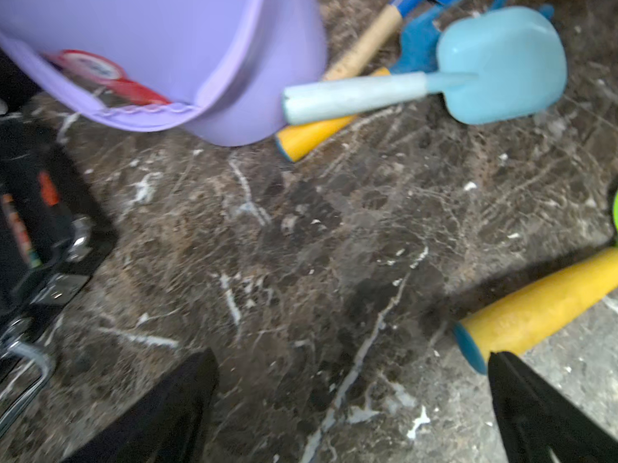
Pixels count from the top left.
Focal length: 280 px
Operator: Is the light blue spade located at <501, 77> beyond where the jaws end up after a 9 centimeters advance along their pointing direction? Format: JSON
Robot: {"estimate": true}
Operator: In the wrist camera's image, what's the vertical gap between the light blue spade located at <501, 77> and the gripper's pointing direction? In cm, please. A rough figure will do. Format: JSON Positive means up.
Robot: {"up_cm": 7}
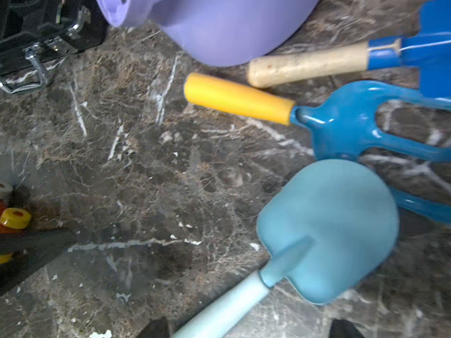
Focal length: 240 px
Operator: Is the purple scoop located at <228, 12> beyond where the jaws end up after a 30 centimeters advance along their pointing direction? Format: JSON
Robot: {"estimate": false}
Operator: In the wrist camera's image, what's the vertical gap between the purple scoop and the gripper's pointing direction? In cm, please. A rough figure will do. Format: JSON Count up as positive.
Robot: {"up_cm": 11}
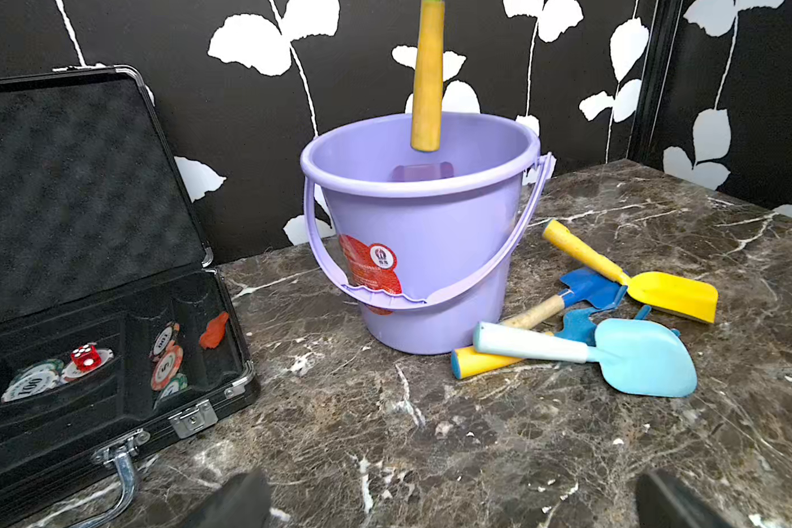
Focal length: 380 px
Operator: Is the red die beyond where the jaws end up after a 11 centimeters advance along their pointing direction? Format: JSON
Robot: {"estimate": true}
